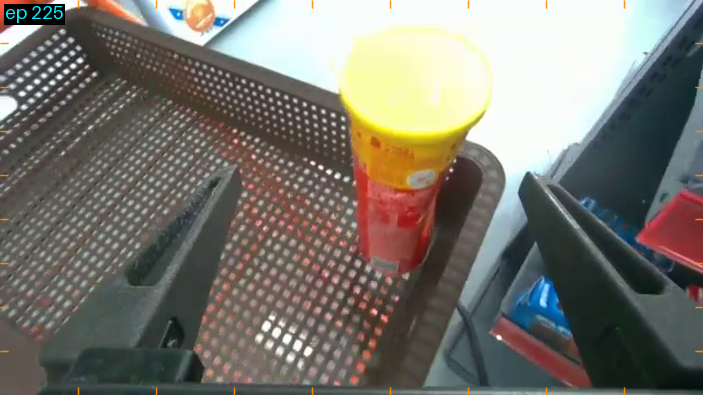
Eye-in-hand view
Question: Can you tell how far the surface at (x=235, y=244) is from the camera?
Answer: Approximately 38.0 cm.

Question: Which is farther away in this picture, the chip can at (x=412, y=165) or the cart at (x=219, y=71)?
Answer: The cart is deeper.

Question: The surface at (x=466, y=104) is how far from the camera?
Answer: The camera is 16.6 cm from the surface at (x=466, y=104).

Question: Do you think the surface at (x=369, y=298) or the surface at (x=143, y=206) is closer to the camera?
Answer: The surface at (x=369, y=298) is closer to the camera.

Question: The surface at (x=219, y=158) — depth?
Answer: Maybe 43.1 cm.

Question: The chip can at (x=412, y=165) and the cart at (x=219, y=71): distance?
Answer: Roughly 29.8 cm in a straight line.

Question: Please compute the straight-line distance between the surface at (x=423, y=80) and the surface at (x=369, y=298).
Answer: approx 22.8 cm

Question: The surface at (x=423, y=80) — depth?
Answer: 17.4 cm from the camera.

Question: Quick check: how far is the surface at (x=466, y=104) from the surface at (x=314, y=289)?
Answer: roughly 24.2 cm

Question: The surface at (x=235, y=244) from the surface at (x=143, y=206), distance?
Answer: approx 12.5 cm

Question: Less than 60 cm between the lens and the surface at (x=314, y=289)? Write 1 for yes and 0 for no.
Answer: 1

